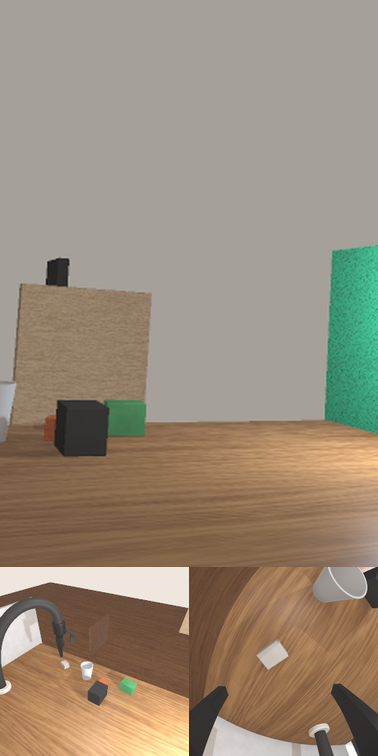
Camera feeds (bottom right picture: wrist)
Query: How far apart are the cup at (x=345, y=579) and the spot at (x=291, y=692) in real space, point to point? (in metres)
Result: 0.284
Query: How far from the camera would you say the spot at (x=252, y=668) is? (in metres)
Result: 0.223
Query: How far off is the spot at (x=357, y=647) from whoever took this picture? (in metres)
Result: 0.216
